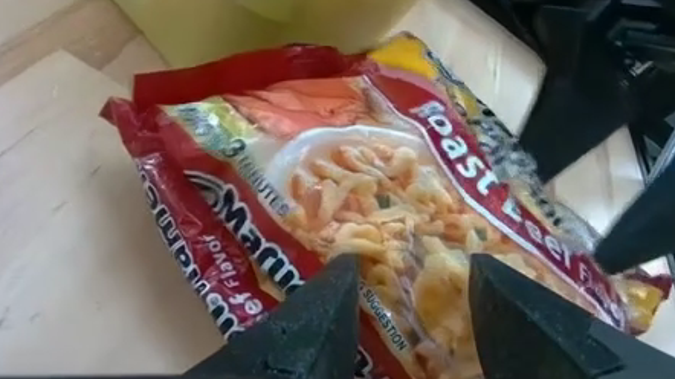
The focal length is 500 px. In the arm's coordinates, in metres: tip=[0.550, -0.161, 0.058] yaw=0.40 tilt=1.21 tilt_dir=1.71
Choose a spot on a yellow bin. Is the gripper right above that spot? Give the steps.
Yellow bin: at (260, 0)
Going straight down, the gripper lands at: (399, 287)
Gap right in the image ≈ -0.050 m
Gap up in the image ≈ 0.082 m
Image right, in the arm's axes = (cos(yaw), sin(yaw)) = (cos(0.40), sin(0.40)) = (0.921, 0.389)
Image up, in the arm's axes = (-sin(yaw), cos(yaw)) = (-0.389, 0.921)
Move = gap right · image right + gap up · image up = -0.050 · (0.921, 0.389) + 0.082 · (-0.389, 0.921) = (-0.078, 0.056) m
Target = tip + move = (0.550, -0.161) + (-0.078, 0.056) = (0.472, -0.105) m
Distance to move = √((-0.078)² + 0.056²) = 0.096 m
Lined up (within 0.02 m)? 0.096 ≥ 0.02, so no
